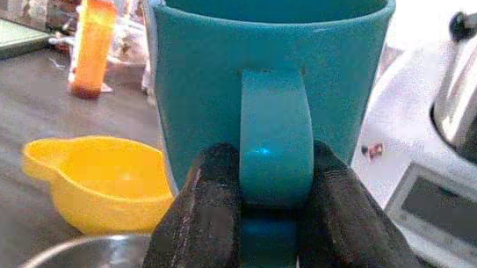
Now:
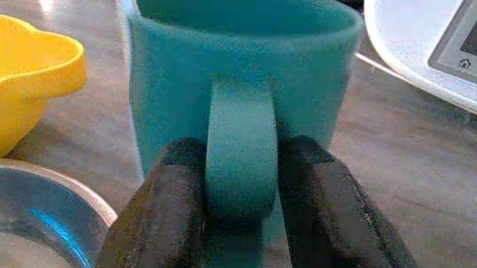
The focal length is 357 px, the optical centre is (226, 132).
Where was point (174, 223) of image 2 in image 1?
on the gripper
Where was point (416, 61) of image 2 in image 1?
hidden
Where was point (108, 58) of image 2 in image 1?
hidden
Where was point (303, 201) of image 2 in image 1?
on the gripper
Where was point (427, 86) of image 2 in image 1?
hidden
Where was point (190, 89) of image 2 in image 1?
moved
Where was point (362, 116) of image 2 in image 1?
hidden
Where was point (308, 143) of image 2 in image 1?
on the gripper
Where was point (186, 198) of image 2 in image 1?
on the gripper
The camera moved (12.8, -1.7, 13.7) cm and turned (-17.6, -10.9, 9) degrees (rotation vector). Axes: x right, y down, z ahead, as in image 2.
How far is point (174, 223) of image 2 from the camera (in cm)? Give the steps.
In image 1: it moves with the camera, so can't triangulate
Depth: about 6.2 cm
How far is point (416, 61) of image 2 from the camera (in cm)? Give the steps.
In image 1: hidden, so can't triangulate
Depth: about 26.2 cm
